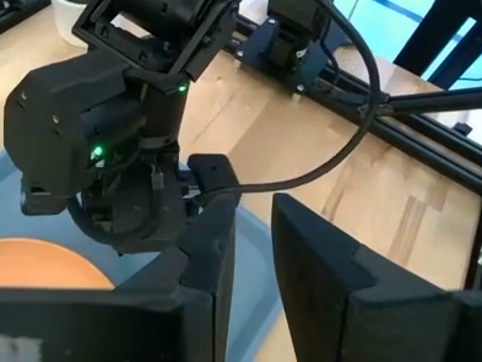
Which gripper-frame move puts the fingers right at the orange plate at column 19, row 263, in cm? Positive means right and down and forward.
[-20.2, 18.8, 23.1]

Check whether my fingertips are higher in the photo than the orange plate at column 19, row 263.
yes

